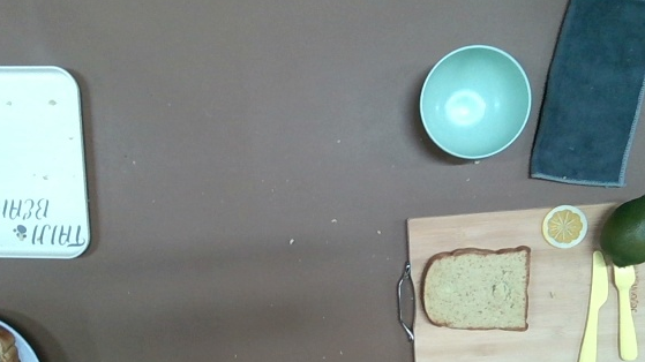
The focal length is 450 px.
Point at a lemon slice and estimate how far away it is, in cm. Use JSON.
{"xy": [564, 224], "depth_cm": 59.1}
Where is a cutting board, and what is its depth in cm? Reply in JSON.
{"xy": [449, 354], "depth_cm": 62.9}
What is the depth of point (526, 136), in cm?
59.2
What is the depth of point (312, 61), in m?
0.591
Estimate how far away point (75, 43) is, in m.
0.603
